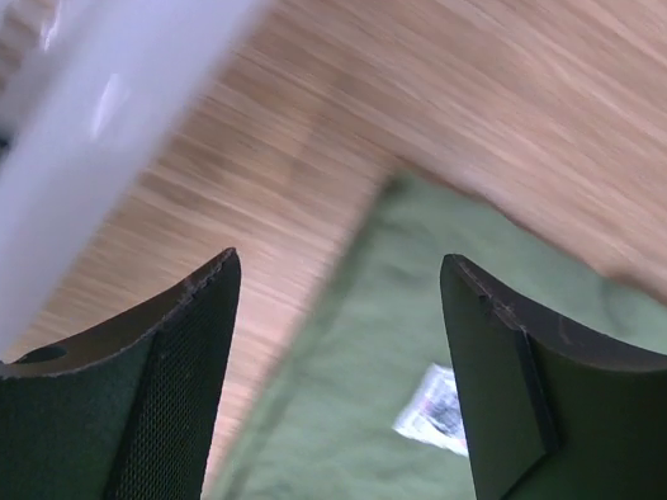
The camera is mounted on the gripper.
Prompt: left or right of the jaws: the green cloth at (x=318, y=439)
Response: I'm going with left.

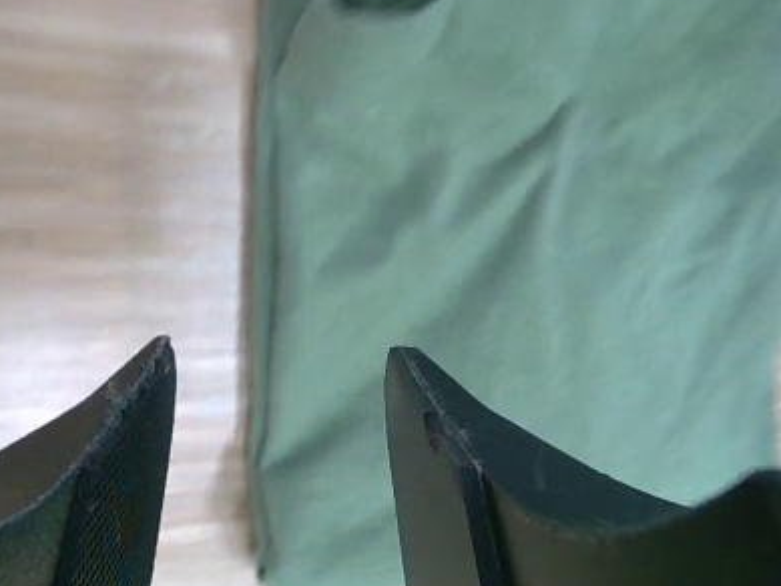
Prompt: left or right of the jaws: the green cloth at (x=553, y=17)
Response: I'm going with right.

